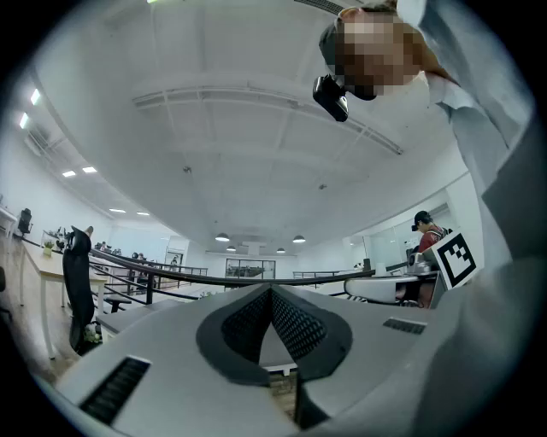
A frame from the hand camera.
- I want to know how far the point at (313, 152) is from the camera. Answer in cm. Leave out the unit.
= 279.1
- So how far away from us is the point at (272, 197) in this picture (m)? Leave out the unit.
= 4.526
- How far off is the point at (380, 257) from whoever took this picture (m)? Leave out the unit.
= 4.278
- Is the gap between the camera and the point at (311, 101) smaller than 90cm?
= No
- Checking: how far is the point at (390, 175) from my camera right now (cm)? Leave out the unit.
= 262.9
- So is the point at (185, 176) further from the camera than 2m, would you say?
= Yes
